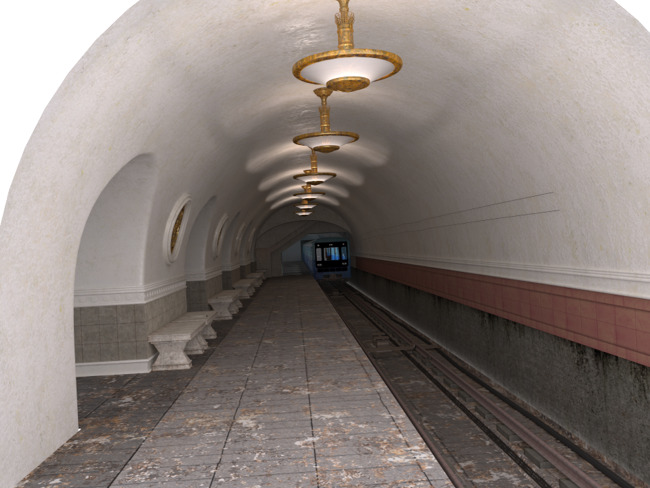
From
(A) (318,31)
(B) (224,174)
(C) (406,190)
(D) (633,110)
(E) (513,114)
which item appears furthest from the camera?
(C) (406,190)

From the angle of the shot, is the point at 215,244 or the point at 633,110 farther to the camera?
the point at 215,244

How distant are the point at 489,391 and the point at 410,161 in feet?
15.8

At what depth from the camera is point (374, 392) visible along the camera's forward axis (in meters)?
6.81

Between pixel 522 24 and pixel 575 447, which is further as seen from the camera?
pixel 575 447

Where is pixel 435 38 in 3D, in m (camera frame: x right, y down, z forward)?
(1.19, -2.22, 6.62)

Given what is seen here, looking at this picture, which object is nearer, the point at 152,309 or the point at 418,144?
the point at 152,309

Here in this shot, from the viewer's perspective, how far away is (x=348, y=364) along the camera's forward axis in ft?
27.8

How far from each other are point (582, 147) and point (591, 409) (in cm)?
329

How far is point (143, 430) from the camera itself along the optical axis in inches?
228

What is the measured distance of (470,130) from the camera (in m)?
8.80

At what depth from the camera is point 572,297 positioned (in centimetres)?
768

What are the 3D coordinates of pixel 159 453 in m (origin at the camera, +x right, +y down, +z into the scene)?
(-1.38, 1.74, 5.10)

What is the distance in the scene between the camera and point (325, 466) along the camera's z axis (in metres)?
4.61

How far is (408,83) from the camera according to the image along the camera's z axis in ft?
27.5

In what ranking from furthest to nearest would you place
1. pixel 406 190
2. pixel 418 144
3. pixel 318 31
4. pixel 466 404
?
pixel 406 190 > pixel 418 144 > pixel 466 404 > pixel 318 31

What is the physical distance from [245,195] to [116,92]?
490 inches

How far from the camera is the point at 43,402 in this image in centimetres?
509

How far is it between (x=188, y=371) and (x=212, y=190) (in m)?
4.83

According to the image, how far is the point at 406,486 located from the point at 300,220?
1162 inches

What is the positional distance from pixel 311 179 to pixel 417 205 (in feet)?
9.59

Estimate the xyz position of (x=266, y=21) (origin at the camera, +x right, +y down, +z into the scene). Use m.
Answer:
(-0.57, -2.19, 6.01)

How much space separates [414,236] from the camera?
671 inches
